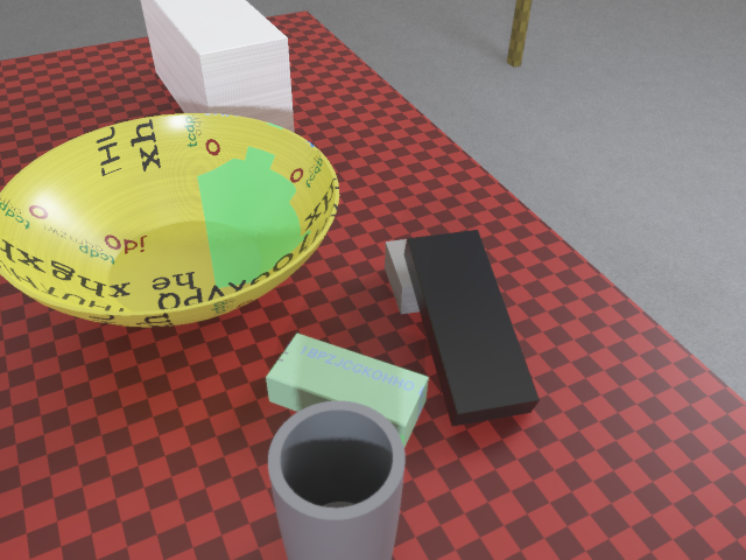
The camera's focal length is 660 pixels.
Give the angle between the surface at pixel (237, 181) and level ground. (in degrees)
approx. 43°
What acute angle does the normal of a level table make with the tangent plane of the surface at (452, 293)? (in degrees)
approx. 75°
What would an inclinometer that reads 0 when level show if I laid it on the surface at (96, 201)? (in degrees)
approx. 44°
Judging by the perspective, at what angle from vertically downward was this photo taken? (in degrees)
approx. 48°
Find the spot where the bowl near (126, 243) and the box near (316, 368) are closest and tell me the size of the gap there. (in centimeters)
approx. 2.7 cm
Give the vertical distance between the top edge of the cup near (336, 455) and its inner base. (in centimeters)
approx. 6.7 cm
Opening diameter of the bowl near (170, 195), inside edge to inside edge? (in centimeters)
approx. 19.2 cm
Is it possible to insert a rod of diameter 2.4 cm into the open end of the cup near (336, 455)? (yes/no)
yes
